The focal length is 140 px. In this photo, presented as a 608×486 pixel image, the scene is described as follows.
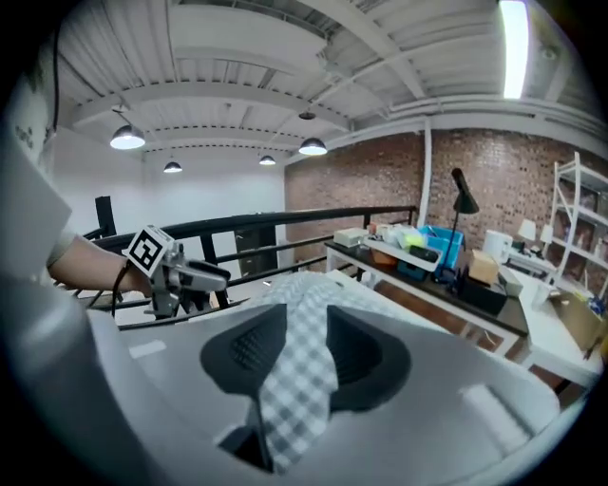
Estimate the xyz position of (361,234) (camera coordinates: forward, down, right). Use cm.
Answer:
(97.6, -1.5, 39.4)

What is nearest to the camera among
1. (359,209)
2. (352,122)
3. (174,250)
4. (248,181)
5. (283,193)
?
(174,250)

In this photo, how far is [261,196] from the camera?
602.6 cm

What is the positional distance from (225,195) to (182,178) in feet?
5.667

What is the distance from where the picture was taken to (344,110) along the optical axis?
8.160 ft

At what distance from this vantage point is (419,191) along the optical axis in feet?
6.884

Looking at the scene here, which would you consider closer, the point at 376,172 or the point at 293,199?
the point at 376,172

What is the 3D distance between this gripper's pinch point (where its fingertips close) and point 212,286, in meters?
0.199

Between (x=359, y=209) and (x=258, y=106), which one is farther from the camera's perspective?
(x=258, y=106)

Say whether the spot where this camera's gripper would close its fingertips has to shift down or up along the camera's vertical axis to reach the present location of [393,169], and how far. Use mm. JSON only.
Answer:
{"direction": "up", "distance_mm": 1397}

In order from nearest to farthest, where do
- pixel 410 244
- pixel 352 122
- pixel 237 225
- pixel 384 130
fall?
pixel 410 244 → pixel 237 225 → pixel 384 130 → pixel 352 122

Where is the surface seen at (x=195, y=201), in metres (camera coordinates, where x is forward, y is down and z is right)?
(4.504, -1.324, -4.129)

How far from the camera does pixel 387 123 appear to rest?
6.883 feet

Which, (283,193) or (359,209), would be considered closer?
(359,209)

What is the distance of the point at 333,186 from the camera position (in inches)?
154.78

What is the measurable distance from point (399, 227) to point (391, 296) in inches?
45.83

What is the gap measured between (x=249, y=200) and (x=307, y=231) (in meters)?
2.793

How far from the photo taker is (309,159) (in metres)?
4.708

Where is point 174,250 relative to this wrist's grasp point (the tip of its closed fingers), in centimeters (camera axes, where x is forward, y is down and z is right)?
(11.2, -2.8, -24.6)

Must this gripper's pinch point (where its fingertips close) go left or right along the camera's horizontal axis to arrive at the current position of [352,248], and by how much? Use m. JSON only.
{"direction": "right", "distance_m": 0.323}

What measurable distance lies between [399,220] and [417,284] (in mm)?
2456

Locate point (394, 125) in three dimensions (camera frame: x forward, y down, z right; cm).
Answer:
(209.8, -216.8, 172.9)

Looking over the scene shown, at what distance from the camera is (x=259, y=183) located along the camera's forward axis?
5802mm

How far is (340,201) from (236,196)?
13.581 feet

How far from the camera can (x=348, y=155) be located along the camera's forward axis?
3300 millimetres

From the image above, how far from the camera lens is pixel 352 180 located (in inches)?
131.75

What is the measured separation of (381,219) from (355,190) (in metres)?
0.993
